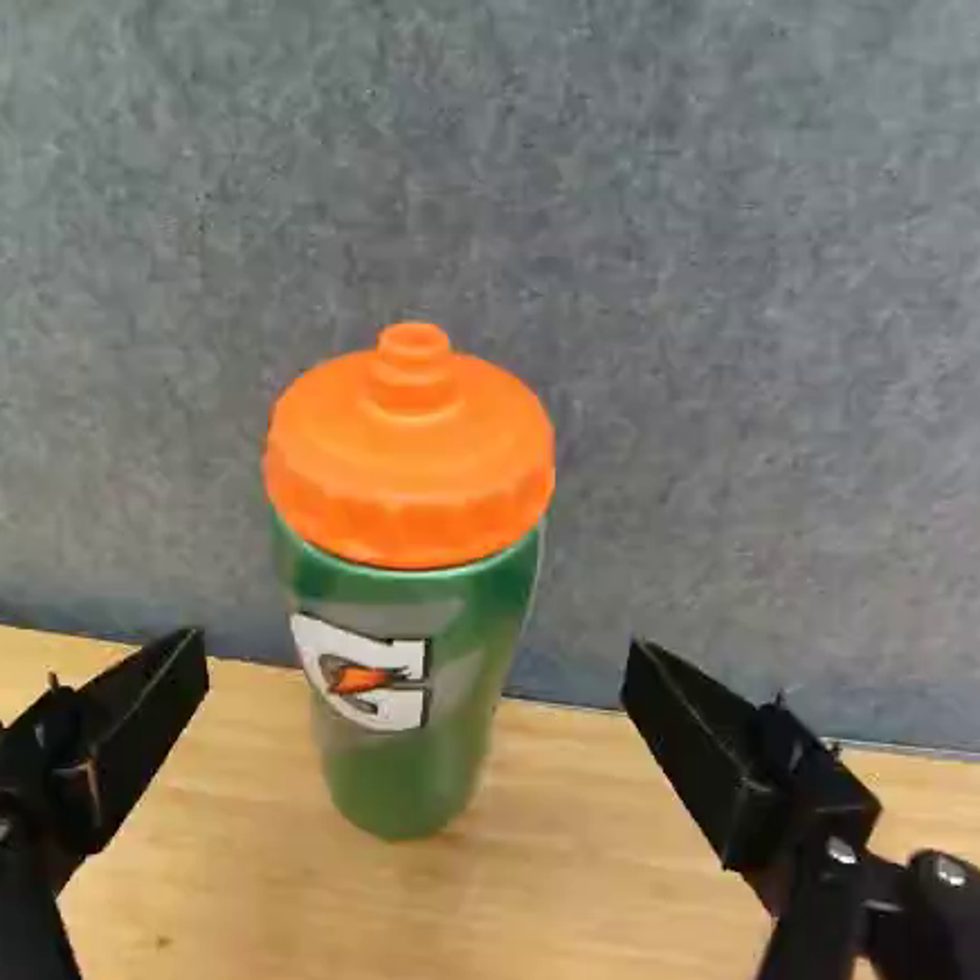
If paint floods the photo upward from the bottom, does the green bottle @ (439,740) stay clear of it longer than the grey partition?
no
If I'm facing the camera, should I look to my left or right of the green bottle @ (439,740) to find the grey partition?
left
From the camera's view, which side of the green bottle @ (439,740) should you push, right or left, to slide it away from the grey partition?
right
